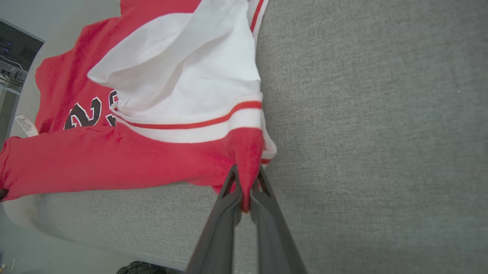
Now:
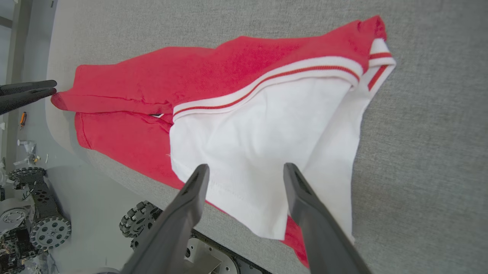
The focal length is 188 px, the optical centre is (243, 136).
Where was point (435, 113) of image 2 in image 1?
[317, 12]
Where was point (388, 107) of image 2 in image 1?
[279, 26]
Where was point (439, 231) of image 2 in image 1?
[376, 102]
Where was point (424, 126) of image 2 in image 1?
[312, 25]
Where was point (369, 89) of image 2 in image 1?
[258, 19]
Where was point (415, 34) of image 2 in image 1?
out of view
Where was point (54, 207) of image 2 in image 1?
out of view
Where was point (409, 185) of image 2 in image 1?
[325, 76]
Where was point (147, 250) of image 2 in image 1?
on the gripper
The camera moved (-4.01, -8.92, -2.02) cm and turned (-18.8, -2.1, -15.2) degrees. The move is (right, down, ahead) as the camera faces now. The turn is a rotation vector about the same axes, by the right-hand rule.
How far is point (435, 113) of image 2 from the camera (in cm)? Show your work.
Same point in image 1: (317, 12)
Lens distortion: too large to triangulate
Depth ~ 11.2 cm
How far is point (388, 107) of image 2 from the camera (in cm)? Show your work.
Same point in image 1: (279, 26)
Lens distortion: small
Corrected for the turn = (279, 26) rotated by (18.8, 2.1, 15.2) degrees = (345, -62)
Parallax in y = -62 - 107 = -169 px
Pixels from centre = -62 - 136 = -198 px
Depth = (focal length * move down - pixels from centre * move ahead) / parallax = (188 * (-8.92) - (-198) * (-2.02)) / (-169) = (-1676.96 - 399.96) / (-169) = -2076.92 / (-169) = 12.3 cm
